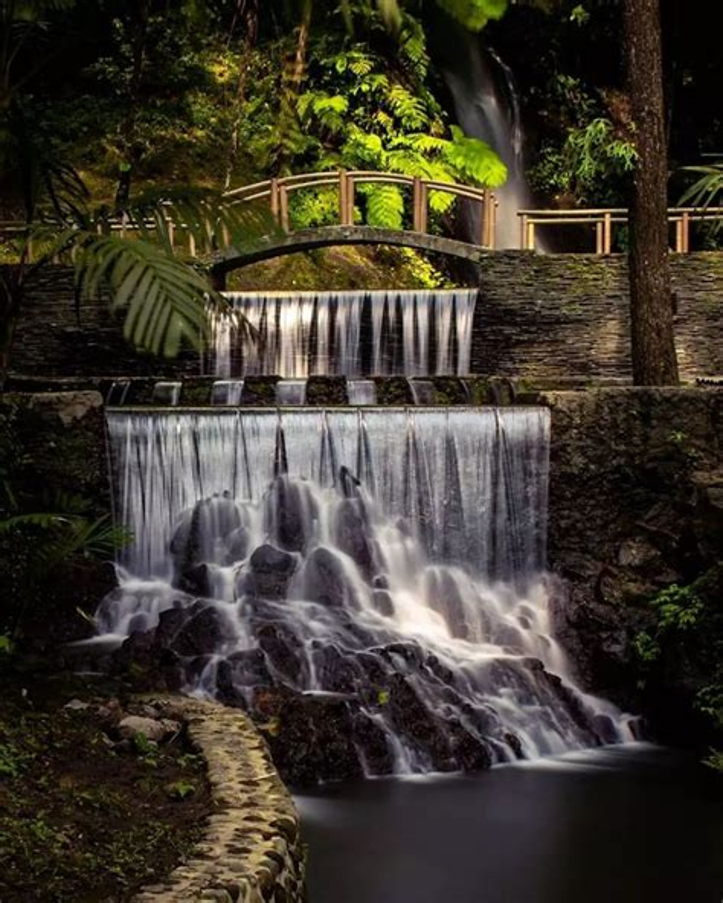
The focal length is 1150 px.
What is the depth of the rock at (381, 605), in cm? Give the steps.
Endpoints: (379, 589), (386, 616)
Physical span ≈ 24.0 cm
Span in pixels = √((386 - 379)² + (616 - 589)²) = 28 px
Depth = focal length × physical span / span in pixels = 1150 × 24.0 / 28 = 985.7 cm
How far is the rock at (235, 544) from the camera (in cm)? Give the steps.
Endpoints: (238, 528), (237, 561)
Physical span ≈ 28.8 cm
Span in pixels = √((238 - 237)² + (561 - 528)²) = 33 px
Depth = focal length × physical span / span in pixels = 1150 × 28.8 / 33 = 1003.6 cm
